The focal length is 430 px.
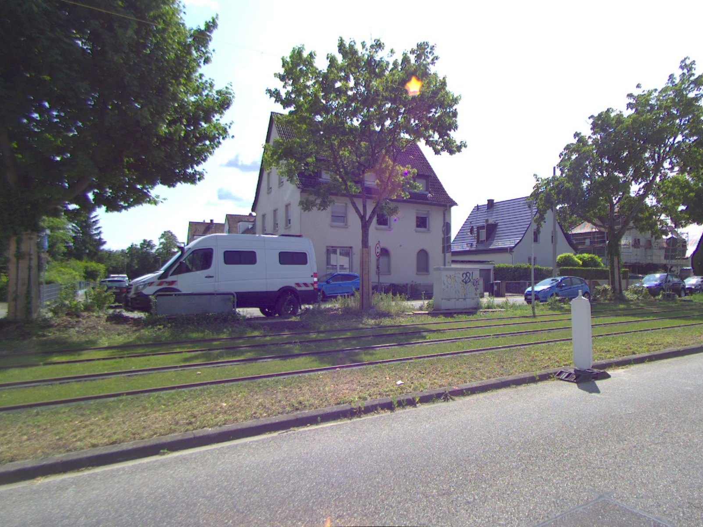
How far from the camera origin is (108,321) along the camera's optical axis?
12768 mm

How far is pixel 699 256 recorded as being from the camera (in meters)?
55.4

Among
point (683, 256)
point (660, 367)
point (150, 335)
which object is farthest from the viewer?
point (683, 256)

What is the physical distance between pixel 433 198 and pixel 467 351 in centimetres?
2421

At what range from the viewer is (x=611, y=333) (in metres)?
10.5

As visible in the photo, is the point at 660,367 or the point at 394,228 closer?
the point at 660,367

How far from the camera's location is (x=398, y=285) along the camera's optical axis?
2693 centimetres

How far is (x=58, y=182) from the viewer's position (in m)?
11.4

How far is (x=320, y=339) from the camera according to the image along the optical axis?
1110 centimetres

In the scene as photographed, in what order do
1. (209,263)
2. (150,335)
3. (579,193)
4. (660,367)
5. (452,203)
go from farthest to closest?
(452,203), (579,193), (209,263), (150,335), (660,367)

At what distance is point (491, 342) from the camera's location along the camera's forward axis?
9635 millimetres

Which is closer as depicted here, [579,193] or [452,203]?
[579,193]

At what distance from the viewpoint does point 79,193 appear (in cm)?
1232

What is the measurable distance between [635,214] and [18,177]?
29.2 m

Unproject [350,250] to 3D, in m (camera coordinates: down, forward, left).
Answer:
(-0.80, 28.71, -0.01)

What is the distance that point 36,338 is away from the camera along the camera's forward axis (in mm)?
10689

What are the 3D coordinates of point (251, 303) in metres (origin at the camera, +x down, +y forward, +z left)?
(1.25, 14.24, 3.20)

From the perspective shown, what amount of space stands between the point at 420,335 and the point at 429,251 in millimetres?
21060

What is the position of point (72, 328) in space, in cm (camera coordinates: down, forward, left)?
(163, 1184, 724)

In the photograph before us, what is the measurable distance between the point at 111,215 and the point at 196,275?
3.16m

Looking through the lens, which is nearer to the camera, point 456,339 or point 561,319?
point 456,339

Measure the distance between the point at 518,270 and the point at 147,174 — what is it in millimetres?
29758

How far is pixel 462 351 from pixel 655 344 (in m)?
4.05
